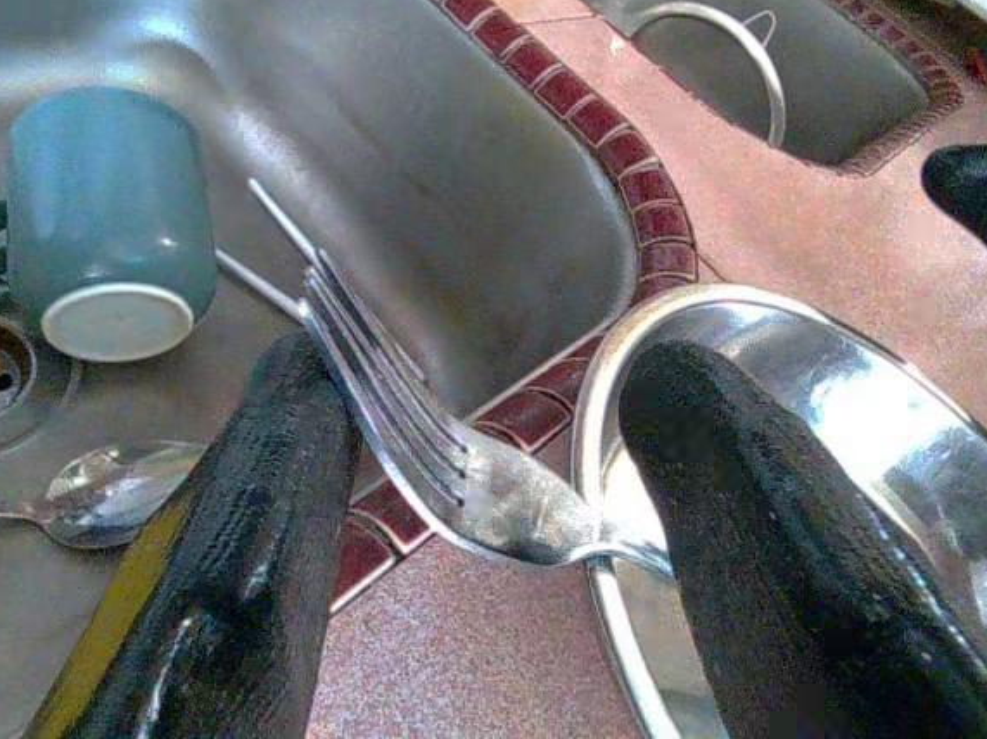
Question: So how far away from us is the teal cup at (113, 271) in this picture (inches)?
Answer: Roughly 10.2 in.

Question: How long do you think the teal cup at (113, 271) is (inches)?
Answer: Looks like 4.5 in.

